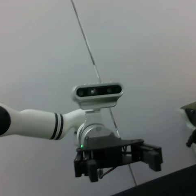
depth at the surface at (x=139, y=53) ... 28.7 inches
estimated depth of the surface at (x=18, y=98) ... 28.0 inches
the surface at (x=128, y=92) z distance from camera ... 28.5 inches
